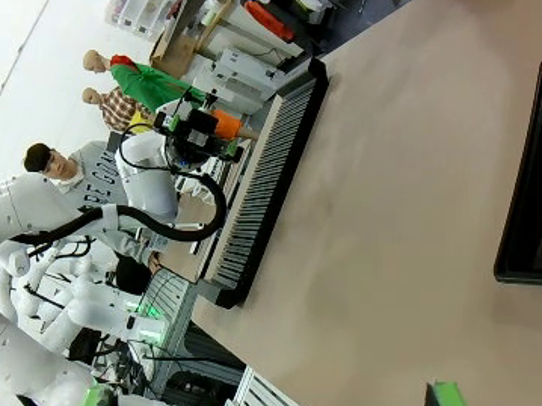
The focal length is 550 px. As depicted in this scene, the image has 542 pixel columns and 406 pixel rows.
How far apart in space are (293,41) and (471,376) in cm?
450.8

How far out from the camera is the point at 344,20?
433.2cm

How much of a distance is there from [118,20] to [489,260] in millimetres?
5420

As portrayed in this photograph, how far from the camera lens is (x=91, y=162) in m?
2.961

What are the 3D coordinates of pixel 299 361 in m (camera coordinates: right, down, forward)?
(0.036, 0.195, 0.650)

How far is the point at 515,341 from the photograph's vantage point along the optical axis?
0.353 m

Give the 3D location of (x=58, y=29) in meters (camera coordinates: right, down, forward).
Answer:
(-2.129, -1.788, 5.025)

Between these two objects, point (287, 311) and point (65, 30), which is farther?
point (65, 30)

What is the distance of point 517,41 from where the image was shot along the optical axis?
0.495 metres

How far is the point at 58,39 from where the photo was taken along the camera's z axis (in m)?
5.046

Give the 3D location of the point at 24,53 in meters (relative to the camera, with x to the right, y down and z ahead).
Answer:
(-2.449, -1.540, 4.942)

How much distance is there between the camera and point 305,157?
0.939m

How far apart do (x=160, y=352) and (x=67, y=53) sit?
13.314ft

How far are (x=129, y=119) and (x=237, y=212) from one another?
13.398 ft

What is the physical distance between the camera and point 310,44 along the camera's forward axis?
459.9 cm

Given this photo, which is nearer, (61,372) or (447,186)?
(447,186)

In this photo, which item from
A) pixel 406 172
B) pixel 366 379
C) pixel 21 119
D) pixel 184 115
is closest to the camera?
pixel 366 379

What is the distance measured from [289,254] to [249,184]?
342 mm

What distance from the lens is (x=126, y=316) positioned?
2174mm

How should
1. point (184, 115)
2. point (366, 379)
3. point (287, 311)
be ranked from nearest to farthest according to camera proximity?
1. point (366, 379)
2. point (287, 311)
3. point (184, 115)

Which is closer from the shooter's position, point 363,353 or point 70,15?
point 363,353

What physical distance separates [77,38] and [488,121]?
534.2cm

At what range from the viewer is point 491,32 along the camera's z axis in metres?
0.545
